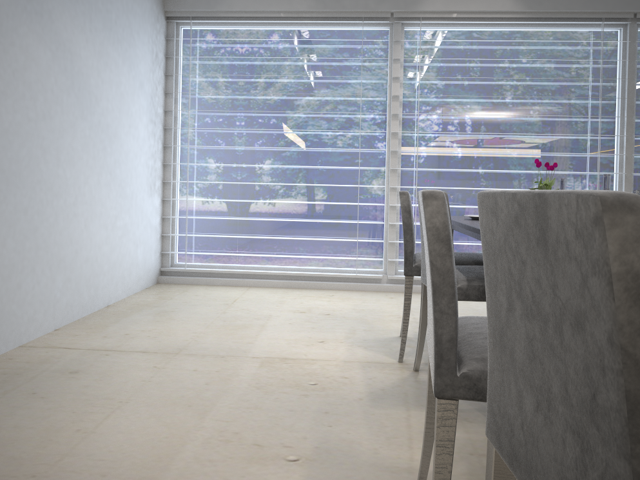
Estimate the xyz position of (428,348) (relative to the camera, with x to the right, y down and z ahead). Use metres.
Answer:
(0.25, 0.24, 1.31)

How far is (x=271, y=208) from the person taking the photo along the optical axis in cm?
452

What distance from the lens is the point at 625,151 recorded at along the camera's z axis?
166 inches

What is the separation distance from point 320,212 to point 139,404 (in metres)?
2.68

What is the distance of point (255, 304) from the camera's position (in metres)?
3.75

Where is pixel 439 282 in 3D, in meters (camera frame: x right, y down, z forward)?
(0.22, 0.08, 1.06)

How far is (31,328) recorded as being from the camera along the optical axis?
277 cm

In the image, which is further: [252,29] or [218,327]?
[252,29]

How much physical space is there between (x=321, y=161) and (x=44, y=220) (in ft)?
7.27

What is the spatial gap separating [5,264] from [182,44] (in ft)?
8.44

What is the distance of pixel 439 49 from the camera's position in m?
4.33

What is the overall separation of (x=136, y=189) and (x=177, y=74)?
1.10 metres

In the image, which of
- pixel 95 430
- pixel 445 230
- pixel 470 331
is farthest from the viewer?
pixel 95 430

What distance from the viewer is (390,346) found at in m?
2.82

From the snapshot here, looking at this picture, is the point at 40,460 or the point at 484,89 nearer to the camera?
the point at 40,460

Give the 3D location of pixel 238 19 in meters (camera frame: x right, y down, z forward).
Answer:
(-0.64, -1.73, 4.34)

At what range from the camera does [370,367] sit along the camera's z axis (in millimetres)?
2491

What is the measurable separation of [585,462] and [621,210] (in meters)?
0.26

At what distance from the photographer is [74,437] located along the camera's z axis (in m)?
1.74

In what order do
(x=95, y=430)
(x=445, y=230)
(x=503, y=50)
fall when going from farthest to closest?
(x=503, y=50) > (x=95, y=430) > (x=445, y=230)

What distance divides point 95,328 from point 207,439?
1.54 m

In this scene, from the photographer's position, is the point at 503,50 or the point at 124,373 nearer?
the point at 124,373

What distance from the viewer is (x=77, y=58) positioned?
302 cm
